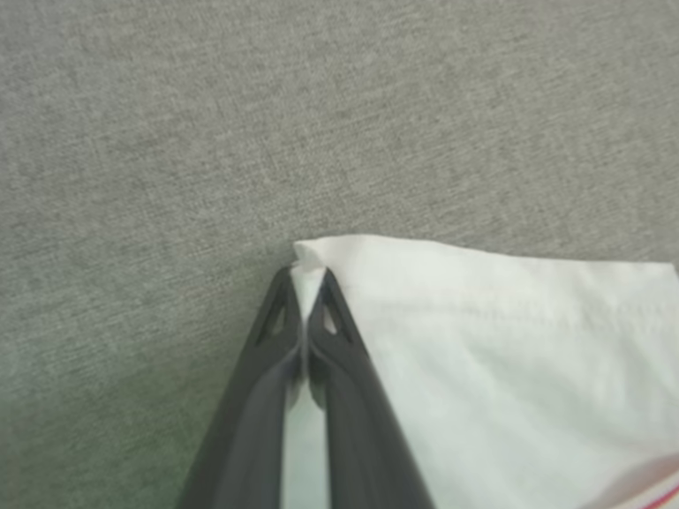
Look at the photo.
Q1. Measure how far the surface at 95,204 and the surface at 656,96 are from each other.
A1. About 7 inches

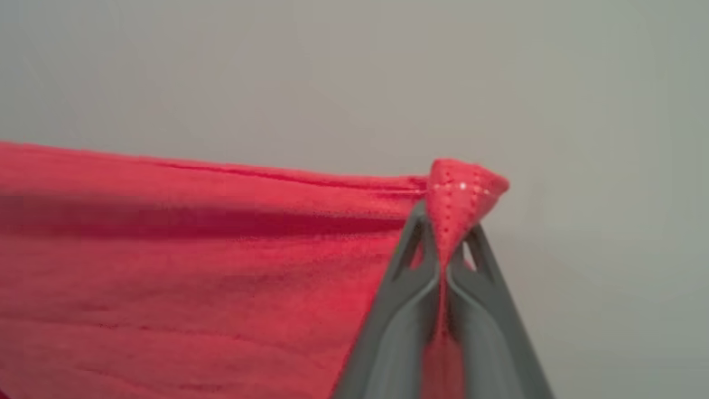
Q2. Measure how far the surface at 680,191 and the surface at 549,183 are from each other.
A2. About 3 inches

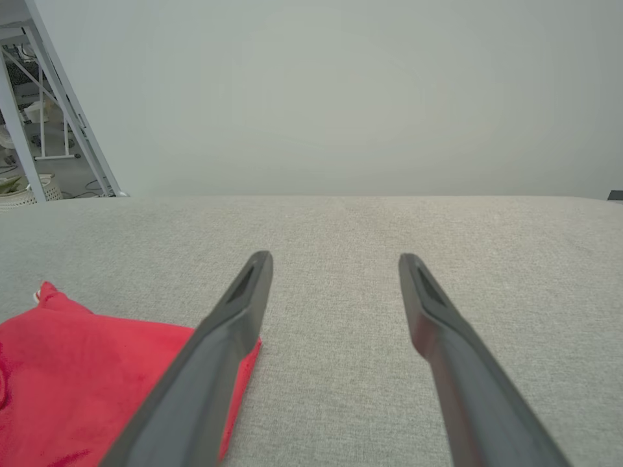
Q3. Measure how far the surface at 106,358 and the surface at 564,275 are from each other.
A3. About 15 inches

